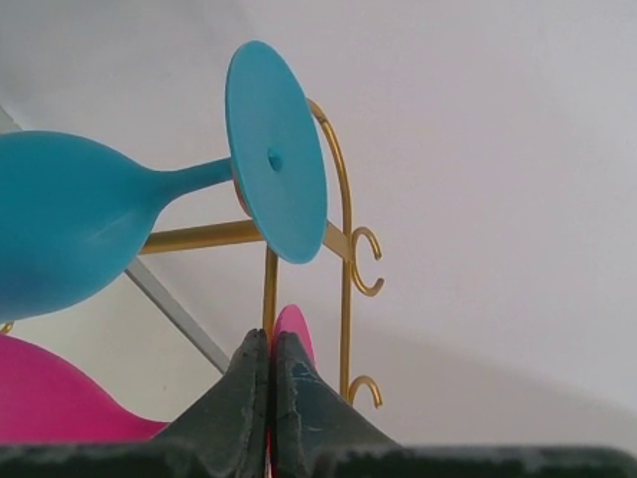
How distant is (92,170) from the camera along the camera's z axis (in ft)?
0.649

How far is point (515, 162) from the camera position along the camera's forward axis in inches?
16.83

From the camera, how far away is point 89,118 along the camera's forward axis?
0.475 m

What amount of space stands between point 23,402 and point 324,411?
111mm

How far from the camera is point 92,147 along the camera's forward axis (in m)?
0.205

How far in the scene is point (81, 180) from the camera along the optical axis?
0.195 metres

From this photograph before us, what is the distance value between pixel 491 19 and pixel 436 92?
5.9 cm

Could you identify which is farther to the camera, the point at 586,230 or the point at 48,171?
the point at 586,230

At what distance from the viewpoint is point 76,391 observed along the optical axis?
16.7cm

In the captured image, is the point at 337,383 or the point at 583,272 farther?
the point at 337,383

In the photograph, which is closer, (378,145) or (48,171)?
(48,171)

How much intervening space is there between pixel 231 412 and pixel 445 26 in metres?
0.332

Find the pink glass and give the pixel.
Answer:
(290,317)

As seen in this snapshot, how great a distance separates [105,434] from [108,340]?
42.1 cm

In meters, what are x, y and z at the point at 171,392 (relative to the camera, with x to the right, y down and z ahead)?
(-0.170, 0.178, 0.627)

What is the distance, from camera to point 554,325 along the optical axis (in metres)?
0.558

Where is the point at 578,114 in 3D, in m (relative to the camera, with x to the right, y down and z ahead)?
(0.173, -0.083, 0.389)

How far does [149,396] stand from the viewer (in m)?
0.594

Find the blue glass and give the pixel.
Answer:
(5,224)
